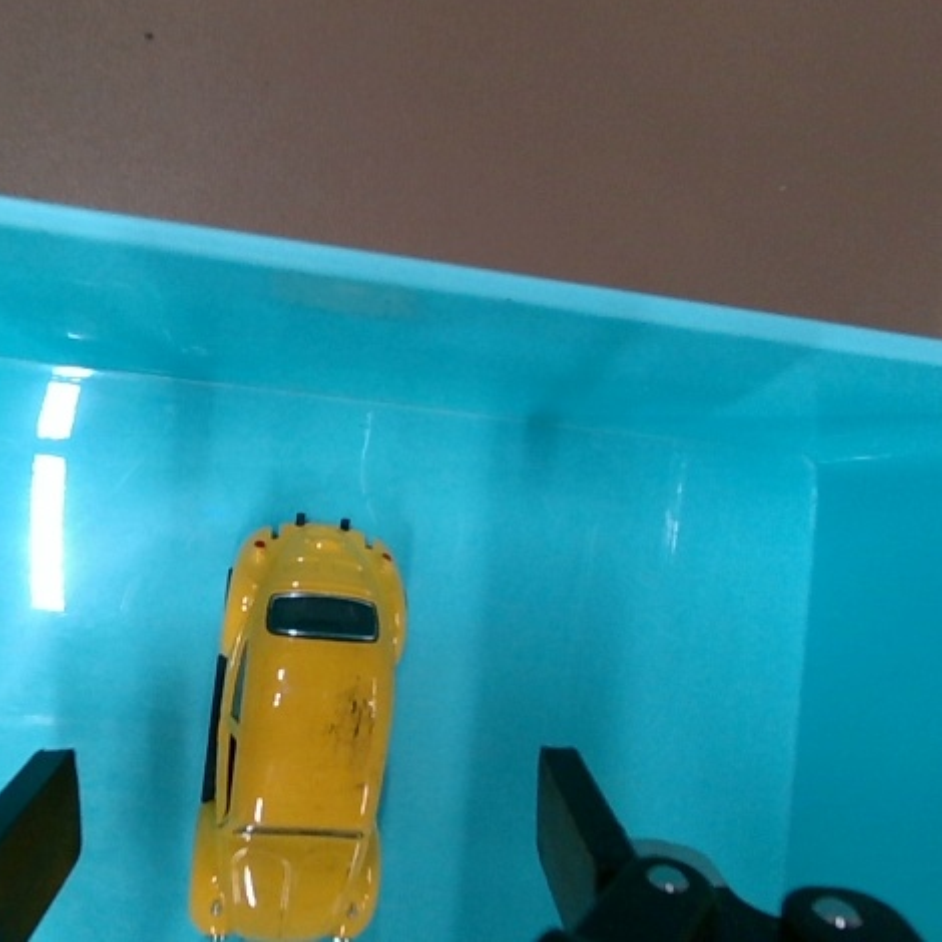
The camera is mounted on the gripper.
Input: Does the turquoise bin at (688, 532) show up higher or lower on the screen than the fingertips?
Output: In the image, the turquoise bin at (688, 532) appears higher than the fingertips.
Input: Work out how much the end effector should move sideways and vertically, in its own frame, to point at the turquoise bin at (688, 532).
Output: Move the gripper 10.7 centimeters right and 3.8 centimeters up.
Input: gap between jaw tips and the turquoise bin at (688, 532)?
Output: Estimated at 13.3 centimeters.
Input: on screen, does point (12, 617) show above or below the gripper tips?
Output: In the photo, point (12, 617) is above the gripper tips.
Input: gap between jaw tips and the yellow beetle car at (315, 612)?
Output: Estimated at 3.2 centimeters.
